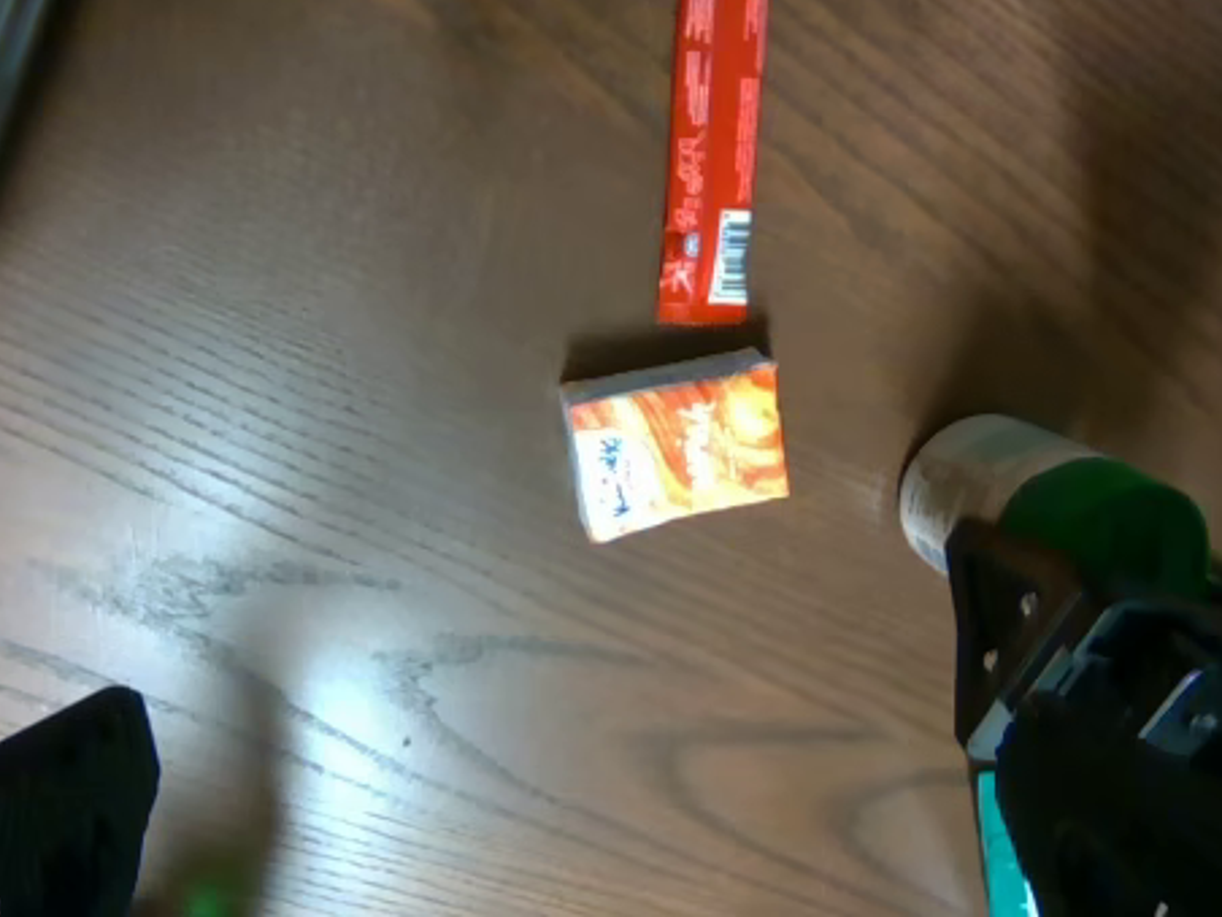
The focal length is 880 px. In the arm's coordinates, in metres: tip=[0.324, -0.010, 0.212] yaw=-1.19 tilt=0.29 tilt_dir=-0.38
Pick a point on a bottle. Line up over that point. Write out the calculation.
Bottle: at (998, 472)
Going straight down, the gripper lands at: (437, 371)
Error right in the picture ~ 0.193 m
Error up in the picture ~ -0.032 m
Picture right, in the arm's axes = (cos(yaw), sin(yaw)) = (cos(-1.19), sin(-1.19)) = (0.372, -0.928)
Picture up, in the arm's axes = (-sin(yaw), cos(yaw)) = (0.928, 0.372)
Move = error right * picture right + error up * picture up = 0.193 * (0.372, -0.928) + (-0.032) * (0.928, 0.372) = (0.042, -0.191) m
Target = tip + move = (0.324, -0.010) + (0.042, -0.191) = (0.366, -0.201) m
Distance to move = sqrt(0.042**2 + (-0.191)**2) = 0.196 m
Already lined up (within 0.02 m)? 0.196 >= 0.02, so no
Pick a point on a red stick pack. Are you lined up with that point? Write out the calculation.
Red stick pack: at (690, 209)
Going straight down, the gripper lands at: (437, 371)
Error right in the picture ~ 0.086 m
Error up in the picture ~ 0.056 m
Picture right, in the arm's axes = (cos(yaw), sin(yaw)) = (cos(-1.19), sin(-1.19)) = (0.372, -0.928)
Picture up, in the arm's axes = (-sin(yaw), cos(yaw)) = (0.928, 0.372)
Move = error right * picture right + error up * picture up = 0.086 * (0.372, -0.928) + 0.056 * (0.928, 0.372) = (0.084, -0.059) m
Target = tip + move = (0.324, -0.010) + (0.084, -0.059) = (0.408, -0.069) m
Distance to move = sqrt(0.084**2 + (-0.059)**2) = 0.103 m
Lined up (within 0.02 m)? 0.103 >= 0.02, so no
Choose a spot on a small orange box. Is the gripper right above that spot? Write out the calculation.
Small orange box: at (674, 428)
Going straight down, the gripper lands at: (437, 371)
Error right in the picture ~ 0.077 m
Error up in the picture ~ -0.016 m
Picture right, in the arm's axes = (cos(yaw), sin(yaw)) = (cos(-1.19), sin(-1.19)) = (0.372, -0.928)
Picture up, in the arm's axes = (-sin(yaw), cos(yaw)) = (0.928, 0.372)
Move = error right * picture right + error up * picture up = 0.077 * (0.372, -0.928) + (-0.016) * (0.928, 0.372) = (0.014, -0.077) m
Target = tip + move = (0.324, -0.010) + (0.014, -0.077) = (0.338, -0.087) m
Distance to move = sqrt(0.014**2 + (-0.077)**2) = 0.078 m
Lined up (within 0.02 m)? 0.078 >= 0.02, so no
